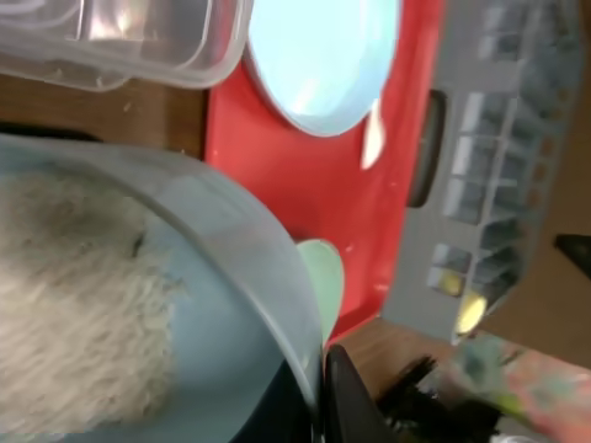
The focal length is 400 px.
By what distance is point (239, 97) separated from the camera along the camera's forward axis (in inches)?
10.61

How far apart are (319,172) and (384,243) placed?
0.166 metres

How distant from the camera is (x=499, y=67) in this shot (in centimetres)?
42.8

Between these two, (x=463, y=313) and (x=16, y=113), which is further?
(x=463, y=313)

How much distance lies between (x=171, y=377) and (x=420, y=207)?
1.452 feet

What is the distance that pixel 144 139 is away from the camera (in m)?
0.232

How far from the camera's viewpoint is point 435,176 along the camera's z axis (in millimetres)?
496

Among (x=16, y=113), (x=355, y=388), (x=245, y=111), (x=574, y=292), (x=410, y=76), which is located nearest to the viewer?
(x=355, y=388)

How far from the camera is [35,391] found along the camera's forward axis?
0.112 meters

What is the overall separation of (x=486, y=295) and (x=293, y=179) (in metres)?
0.508

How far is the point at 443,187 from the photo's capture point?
487 millimetres

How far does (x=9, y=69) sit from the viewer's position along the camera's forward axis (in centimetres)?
17.7

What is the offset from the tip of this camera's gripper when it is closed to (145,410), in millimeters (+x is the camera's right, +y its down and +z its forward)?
(-49, 22, 25)

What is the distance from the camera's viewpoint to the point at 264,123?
291mm

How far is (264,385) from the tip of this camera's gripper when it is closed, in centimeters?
2.2

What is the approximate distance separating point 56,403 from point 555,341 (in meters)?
1.162

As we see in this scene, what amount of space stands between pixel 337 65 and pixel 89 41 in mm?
195

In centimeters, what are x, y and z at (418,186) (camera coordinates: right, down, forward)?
(15.9, -4.6, 50.9)

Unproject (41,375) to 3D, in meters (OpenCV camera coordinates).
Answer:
(-0.069, 0.042, 0.113)

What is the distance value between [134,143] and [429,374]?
0.682 metres

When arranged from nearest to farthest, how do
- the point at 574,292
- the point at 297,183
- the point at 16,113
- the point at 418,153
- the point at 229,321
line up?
the point at 229,321 → the point at 16,113 → the point at 297,183 → the point at 418,153 → the point at 574,292

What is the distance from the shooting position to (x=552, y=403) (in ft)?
7.635

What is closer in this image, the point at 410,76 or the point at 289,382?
the point at 289,382

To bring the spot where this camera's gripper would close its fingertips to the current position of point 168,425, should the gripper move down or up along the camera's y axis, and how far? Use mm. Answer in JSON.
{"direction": "down", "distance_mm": 27}

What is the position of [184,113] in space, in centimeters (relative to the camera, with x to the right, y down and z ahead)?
(-6.6, -6.5, 24.4)

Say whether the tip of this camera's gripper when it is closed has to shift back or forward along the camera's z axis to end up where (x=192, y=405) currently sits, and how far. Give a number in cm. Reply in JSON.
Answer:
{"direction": "forward", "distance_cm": 2.3}

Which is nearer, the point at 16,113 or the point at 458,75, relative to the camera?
the point at 16,113
